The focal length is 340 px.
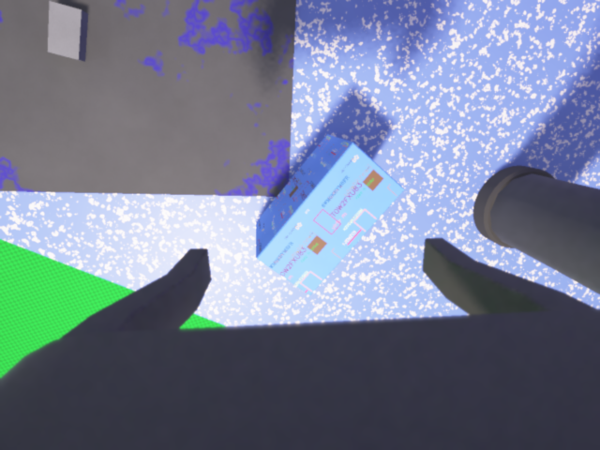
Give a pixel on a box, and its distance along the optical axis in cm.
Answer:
[323,213], 26.5 cm

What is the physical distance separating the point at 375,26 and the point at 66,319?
125.5 centimetres

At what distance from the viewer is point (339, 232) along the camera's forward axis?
10.68 inches

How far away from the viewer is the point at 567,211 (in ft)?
0.923

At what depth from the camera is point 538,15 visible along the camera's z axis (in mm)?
331

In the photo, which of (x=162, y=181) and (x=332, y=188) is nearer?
(x=332, y=188)

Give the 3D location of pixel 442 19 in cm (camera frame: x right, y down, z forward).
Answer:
(13.2, -19.2, 32.1)

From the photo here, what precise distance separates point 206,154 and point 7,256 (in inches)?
42.11

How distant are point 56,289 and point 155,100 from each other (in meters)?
1.050

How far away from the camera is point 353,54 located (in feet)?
1.054

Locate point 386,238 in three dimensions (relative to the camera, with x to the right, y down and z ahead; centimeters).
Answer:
(9.7, 1.5, 38.5)

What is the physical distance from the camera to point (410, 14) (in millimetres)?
316

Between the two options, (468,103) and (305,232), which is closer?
(305,232)

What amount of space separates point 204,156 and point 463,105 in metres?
0.263

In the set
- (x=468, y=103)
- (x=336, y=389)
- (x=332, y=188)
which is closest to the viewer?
(x=336, y=389)

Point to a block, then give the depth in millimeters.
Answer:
(67, 31), 276 millimeters

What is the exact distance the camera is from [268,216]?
1.075 ft

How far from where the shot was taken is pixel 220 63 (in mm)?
308

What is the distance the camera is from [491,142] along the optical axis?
0.365 meters
